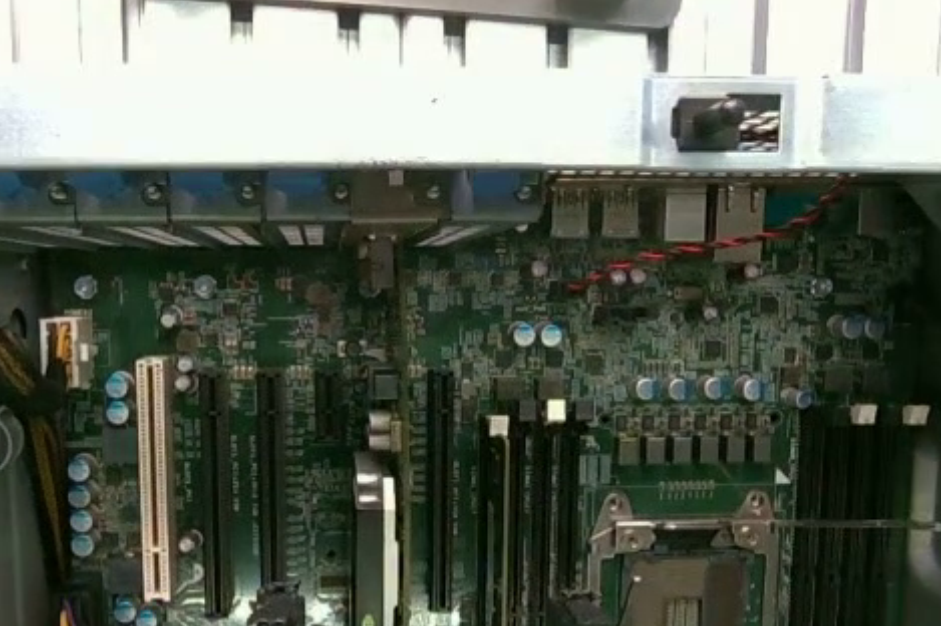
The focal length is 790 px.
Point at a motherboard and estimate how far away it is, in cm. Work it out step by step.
Position in the image: (432, 436)
Opposite edges: (75, 569), (896, 452)
Apparent size = √((896 − 75)² + (569 − 452)²) = 829 px
Actual size ≈ 31.3 cm
Distance = focal length × actual size ÷ apparent size = 790 × 31.3 ÷ 829 = 29.8 cm
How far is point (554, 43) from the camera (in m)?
0.302
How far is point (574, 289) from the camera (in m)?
0.273
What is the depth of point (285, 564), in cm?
29.1
